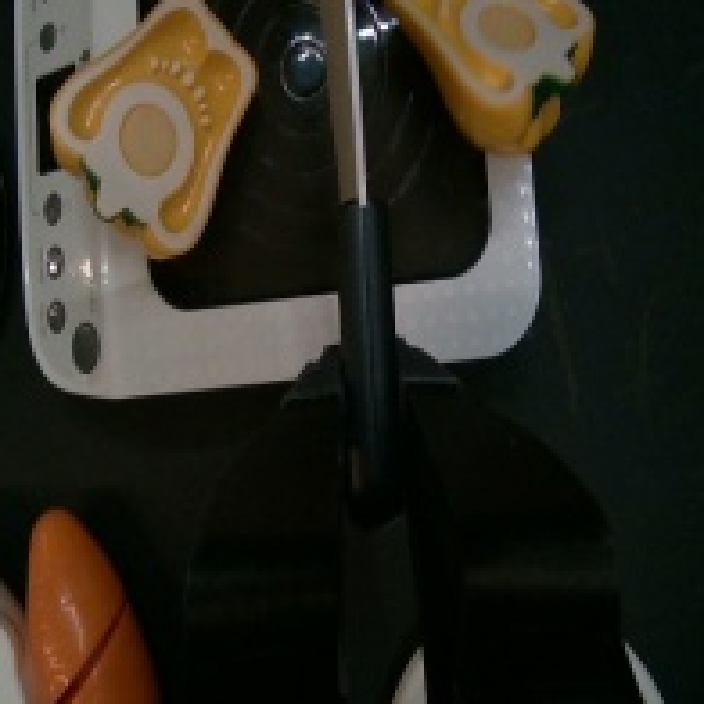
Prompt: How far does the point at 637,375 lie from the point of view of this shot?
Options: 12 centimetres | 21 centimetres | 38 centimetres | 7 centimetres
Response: 21 centimetres

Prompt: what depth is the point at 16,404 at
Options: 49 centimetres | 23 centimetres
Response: 23 centimetres

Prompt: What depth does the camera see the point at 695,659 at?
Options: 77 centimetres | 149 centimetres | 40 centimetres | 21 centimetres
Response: 21 centimetres

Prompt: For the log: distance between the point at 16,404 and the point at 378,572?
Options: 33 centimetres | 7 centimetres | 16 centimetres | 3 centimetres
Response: 16 centimetres

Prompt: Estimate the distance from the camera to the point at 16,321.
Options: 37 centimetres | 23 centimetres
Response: 23 centimetres

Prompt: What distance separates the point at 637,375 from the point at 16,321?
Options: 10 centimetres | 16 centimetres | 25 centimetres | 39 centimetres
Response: 25 centimetres

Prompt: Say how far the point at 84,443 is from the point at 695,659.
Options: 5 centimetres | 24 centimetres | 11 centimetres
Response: 24 centimetres

